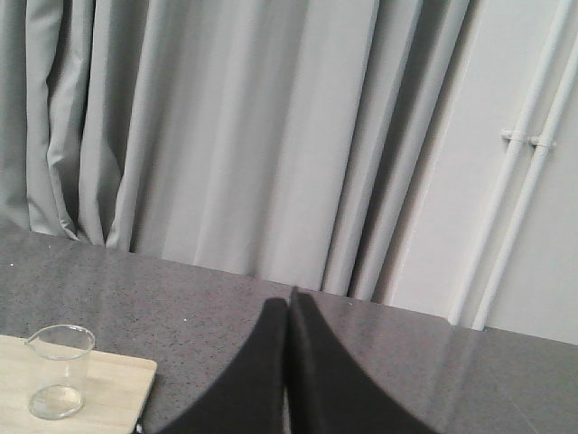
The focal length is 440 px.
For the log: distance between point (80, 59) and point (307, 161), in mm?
387 millimeters
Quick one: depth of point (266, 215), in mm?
794 millimeters
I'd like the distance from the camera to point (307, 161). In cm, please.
75.5 centimeters
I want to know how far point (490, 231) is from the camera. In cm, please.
77.8 centimeters
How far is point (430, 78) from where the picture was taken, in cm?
72.6 centimeters
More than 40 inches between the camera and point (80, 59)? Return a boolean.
false
